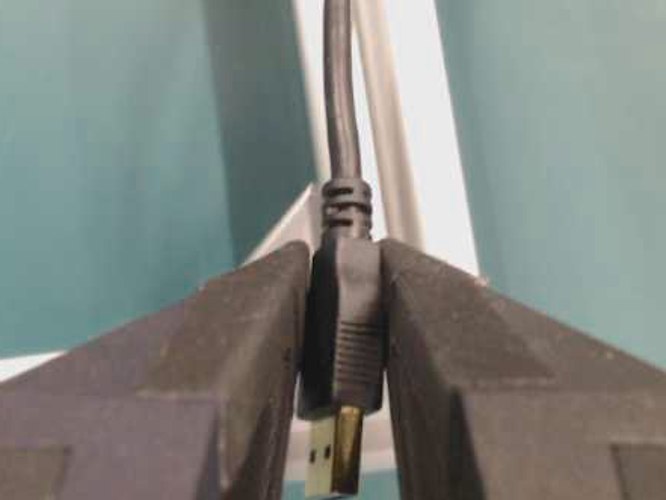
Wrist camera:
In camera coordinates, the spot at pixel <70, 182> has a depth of 22.3 cm.
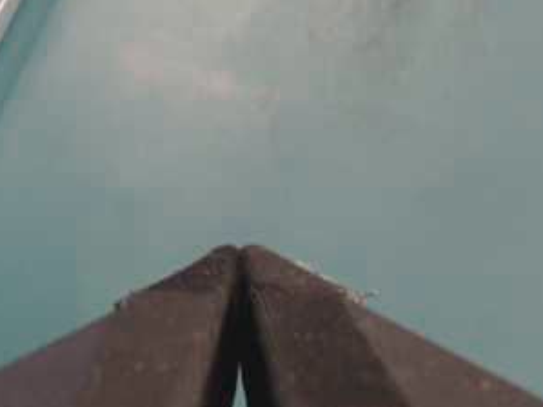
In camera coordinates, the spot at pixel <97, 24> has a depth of 30.7 cm.
